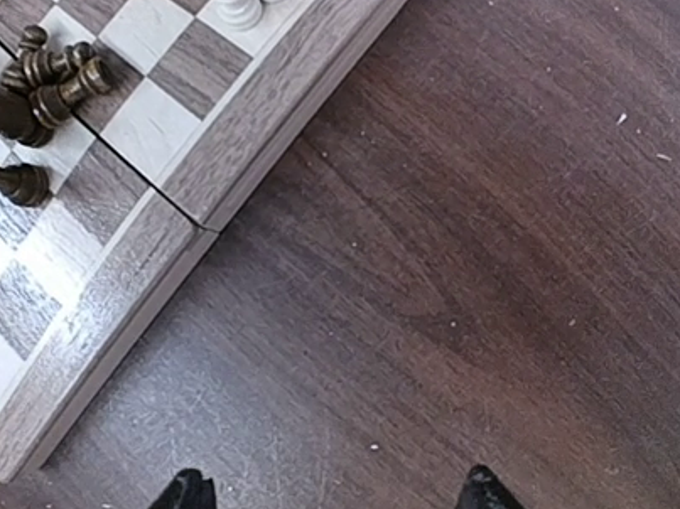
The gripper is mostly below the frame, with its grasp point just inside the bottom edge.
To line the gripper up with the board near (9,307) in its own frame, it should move 12.6cm to the left and 3.6cm down.
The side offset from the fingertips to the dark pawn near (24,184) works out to 11.3cm to the left.
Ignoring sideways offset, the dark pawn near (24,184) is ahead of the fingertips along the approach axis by 11.4cm.
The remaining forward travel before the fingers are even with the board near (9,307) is 10.2cm.
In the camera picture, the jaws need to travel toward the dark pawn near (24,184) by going up.
